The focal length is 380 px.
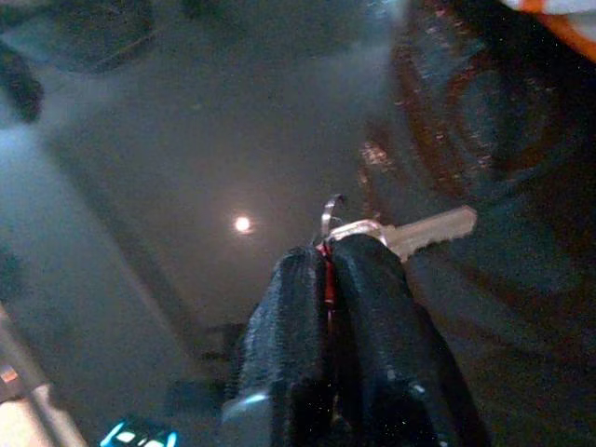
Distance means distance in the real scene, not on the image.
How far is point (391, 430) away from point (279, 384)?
1.9 centimetres

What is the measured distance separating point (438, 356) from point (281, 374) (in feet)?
0.085

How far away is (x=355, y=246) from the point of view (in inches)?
3.47

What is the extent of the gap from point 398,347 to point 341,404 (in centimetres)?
1.6

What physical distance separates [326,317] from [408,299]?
0.057ft

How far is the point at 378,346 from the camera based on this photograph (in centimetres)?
6.1

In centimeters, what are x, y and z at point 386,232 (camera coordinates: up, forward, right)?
(-0.5, 12.2, 2.8)

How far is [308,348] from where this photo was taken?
2.36 inches

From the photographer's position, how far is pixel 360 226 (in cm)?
12.7

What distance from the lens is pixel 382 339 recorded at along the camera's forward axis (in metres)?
0.062

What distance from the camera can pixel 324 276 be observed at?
0.266 feet

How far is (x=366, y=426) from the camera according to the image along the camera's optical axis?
0.061 metres

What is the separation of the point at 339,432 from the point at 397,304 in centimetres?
2.4

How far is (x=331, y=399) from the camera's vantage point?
2.37 inches

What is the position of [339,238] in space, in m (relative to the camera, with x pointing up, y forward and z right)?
(-0.005, 0.096, 0.010)

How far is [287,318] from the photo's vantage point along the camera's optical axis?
0.217 feet

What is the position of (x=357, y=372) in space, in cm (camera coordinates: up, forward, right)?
(-2.6, 6.4, 1.0)
